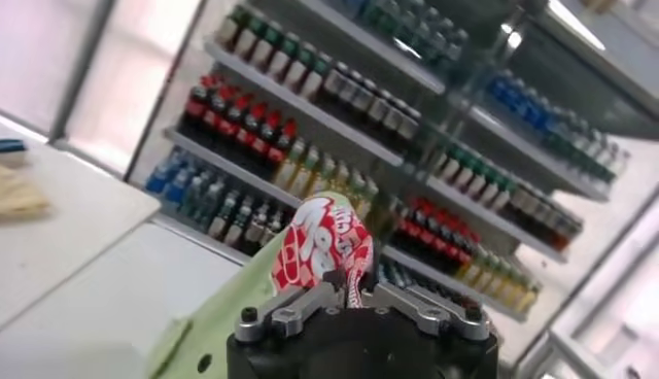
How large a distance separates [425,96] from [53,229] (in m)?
1.433

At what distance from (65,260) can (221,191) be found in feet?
3.410

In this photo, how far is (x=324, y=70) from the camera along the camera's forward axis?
134.5cm

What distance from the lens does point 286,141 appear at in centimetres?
138.0

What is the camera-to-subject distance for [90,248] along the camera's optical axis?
45.7cm

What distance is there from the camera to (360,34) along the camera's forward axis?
1305 millimetres

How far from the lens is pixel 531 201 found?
5.132 feet

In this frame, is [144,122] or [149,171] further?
[144,122]

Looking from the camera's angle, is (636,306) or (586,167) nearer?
(586,167)

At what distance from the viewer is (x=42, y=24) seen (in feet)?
5.785

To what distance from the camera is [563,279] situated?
1713mm

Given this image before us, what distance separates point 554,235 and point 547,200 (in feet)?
0.666

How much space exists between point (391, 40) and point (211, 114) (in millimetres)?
799

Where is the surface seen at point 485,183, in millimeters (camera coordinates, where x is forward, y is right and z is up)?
(1535, 707, 50)

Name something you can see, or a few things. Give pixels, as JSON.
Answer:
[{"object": "red-and-white chest graphic", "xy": [321, 247]}]

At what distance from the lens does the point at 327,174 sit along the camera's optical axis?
1433 millimetres

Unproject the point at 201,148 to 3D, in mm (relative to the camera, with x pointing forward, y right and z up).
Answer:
(1330, -504, 181)

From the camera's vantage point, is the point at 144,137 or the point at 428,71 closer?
the point at 144,137
